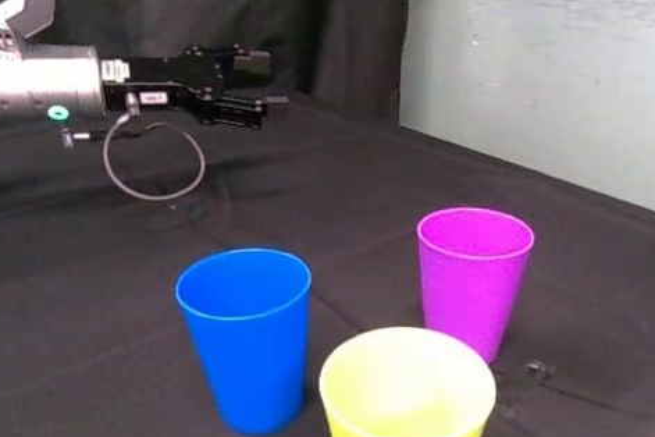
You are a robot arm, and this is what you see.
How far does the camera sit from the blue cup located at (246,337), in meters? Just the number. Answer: 0.240
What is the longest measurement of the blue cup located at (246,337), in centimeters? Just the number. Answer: 9.5
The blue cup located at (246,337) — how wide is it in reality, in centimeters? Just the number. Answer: 5.5
